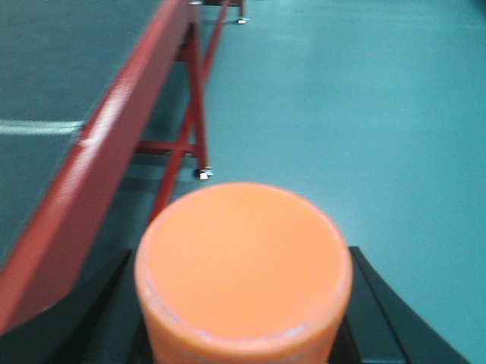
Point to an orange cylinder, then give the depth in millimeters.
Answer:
[243, 258], 88 millimeters

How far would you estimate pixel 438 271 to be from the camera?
122.5cm

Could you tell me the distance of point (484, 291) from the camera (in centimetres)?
116.3

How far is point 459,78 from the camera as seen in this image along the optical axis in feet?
6.819

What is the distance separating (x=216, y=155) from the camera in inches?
61.87

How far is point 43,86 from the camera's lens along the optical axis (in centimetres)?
61.9

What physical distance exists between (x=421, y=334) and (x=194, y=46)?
1.030 meters

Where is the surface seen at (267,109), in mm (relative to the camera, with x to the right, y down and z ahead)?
(157, -271, 1815)

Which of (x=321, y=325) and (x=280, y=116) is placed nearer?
(x=321, y=325)

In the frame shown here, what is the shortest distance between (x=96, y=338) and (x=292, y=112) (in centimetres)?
177.1

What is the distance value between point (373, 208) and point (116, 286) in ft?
4.609

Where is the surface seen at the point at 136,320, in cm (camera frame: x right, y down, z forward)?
(-2.4, 3.8, 9.3)

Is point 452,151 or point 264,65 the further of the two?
point 264,65

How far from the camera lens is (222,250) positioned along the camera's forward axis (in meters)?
0.089

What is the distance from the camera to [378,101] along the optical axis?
1.879 meters

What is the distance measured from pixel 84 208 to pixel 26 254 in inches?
3.32

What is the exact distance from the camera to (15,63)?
66.9 cm

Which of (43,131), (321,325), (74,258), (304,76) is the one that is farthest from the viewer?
(304,76)
